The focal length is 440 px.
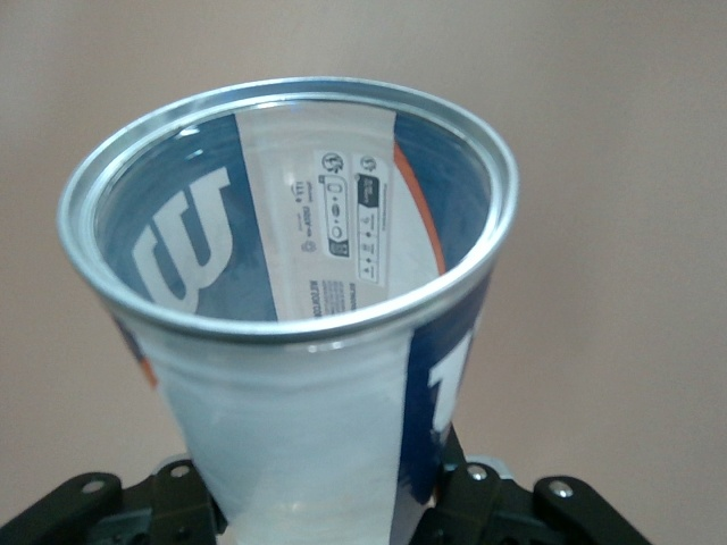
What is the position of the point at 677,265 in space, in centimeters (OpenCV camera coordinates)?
(23.9, -0.9, 33.6)

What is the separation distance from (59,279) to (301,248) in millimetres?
218

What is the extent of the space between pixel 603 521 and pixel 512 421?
230mm

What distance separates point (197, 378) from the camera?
7.8 centimetres

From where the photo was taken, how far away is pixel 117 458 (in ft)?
0.929

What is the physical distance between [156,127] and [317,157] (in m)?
0.049

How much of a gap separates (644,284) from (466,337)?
0.300 metres

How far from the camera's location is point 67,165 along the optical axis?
0.290 meters

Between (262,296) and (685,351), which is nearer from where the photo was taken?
(262,296)

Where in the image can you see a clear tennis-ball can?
(307, 307)

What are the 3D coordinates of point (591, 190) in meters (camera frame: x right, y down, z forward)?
(0.169, -0.066, 0.331)

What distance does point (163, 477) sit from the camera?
112mm

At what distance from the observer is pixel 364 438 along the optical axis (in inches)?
3.58

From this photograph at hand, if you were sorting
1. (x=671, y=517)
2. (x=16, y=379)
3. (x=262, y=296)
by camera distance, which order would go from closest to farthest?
(x=262, y=296) < (x=16, y=379) < (x=671, y=517)

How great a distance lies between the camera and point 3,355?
0.921ft

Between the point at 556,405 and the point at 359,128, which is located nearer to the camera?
the point at 359,128

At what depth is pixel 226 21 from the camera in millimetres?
316

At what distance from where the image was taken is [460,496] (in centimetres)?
10.2
